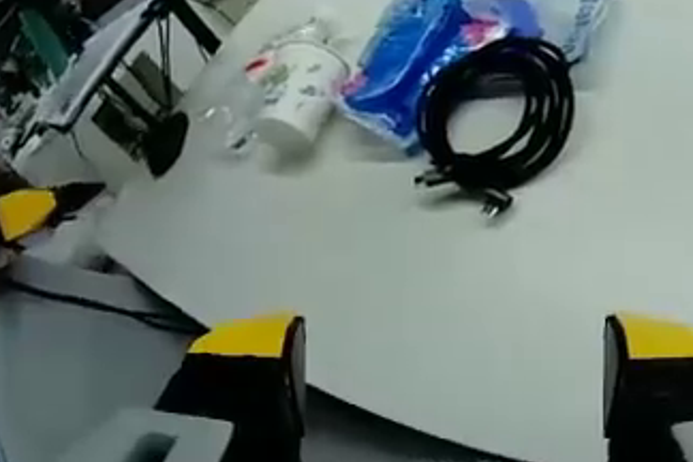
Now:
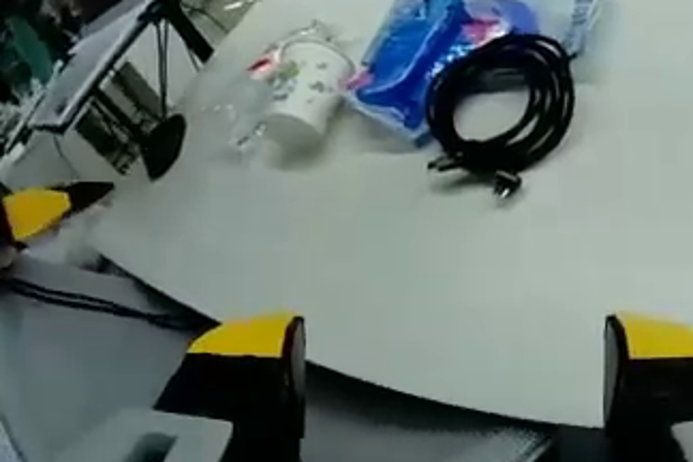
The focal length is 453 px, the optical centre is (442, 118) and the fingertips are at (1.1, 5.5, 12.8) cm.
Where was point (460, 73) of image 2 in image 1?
[456, 77]
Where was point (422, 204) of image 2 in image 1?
[412, 216]
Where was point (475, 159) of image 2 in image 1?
[466, 173]
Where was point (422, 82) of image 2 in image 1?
[415, 87]
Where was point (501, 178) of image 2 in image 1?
[491, 197]
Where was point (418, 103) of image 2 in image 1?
[410, 110]
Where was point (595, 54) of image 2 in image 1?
[598, 57]
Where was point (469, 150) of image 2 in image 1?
[460, 164]
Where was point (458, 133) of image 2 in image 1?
[450, 144]
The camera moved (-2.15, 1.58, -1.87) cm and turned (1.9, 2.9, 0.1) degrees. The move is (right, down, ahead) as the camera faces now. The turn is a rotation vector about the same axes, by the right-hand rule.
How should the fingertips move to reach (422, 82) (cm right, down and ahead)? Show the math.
Same point in image 1: (415, 87)
Lens distortion: small
Corrected for the turn = (415, 87) rotated by (-1.9, -2.9, -0.1) degrees = (392, 102)
Shift in x = 392 - 422 = -30 px
Pixels from centre = 392 - 442 = -50 px
Depth = (focal length * move right - pixels from centre * move ahead) / shift = (453 * (-2.15) - (-50) * (-1.87)) / (-30) = (-973.95 - 93.5) / (-30) = -1067.45 / (-30) = 35.6 cm
Right of the camera = (x - centre x) * depth / focal length = (422 - 442) * 35.6 / 453 = -1.6 cm
Down from the camera = (y - centre y) * depth / focal length = (82 - 118) * 35.6 / 453 = -2.8 cm
Offset = (right, down, depth) - fingertips = (-1.6, -2.8, 35.6) - (1.1, 5.5, 12.8) = (-2.7, -8.3, 22.8) cm
If I closed now, would that point be between the fingertips? no
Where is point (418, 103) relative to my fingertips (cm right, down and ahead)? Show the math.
Same point in image 1: (410, 110)
Lens distortion: small
Corrected for the turn = (410, 110) rotated by (-1.9, -2.9, -0.1) degrees = (387, 125)
Shift in x = 387 - 418 = -31 px
Pixels from centre = 387 - 442 = -55 px
Depth = (focal length * move right - pixels from centre * move ahead) / shift = (453 * (-2.15) - (-55) * (-1.87)) / (-31) = (-973.95 - 102.85) / (-31) = -1076.8 / (-31) = 34.7 cm
Right of the camera = (x - centre x) * depth / focal length = (418 - 442) * 34.7 / 453 = -1.8 cm
Down from the camera = (y - centre y) * depth / focal length = (103 - 118) * 34.7 / 453 = -1.1 cm
Offset = (right, down, depth) - fingertips = (-1.8, -1.1, 34.7) - (1.1, 5.5, 12.8) = (-2.9, -6.6, 21.9) cm
If I closed now, would that point be between the fingertips? no
